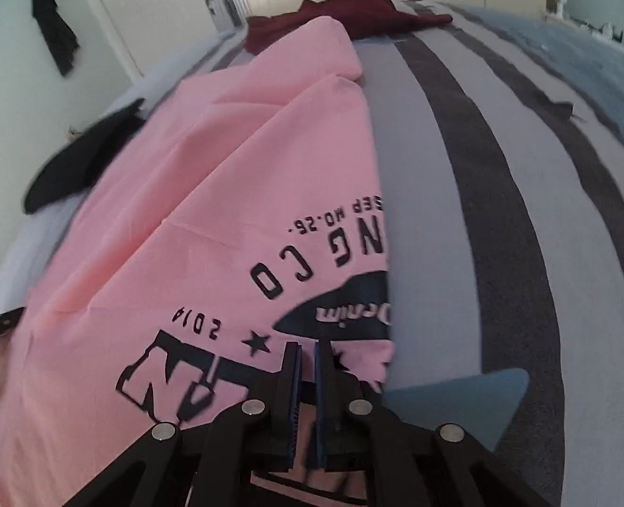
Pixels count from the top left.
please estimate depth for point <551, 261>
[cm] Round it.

Maybe 10 cm.

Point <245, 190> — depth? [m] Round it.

Estimated at 0.17 m.

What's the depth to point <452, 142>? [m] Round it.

Looks like 0.16 m.

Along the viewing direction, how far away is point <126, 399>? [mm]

114 mm from the camera.

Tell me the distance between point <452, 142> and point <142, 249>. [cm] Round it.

Close to 21 cm.

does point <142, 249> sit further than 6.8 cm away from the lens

Yes.

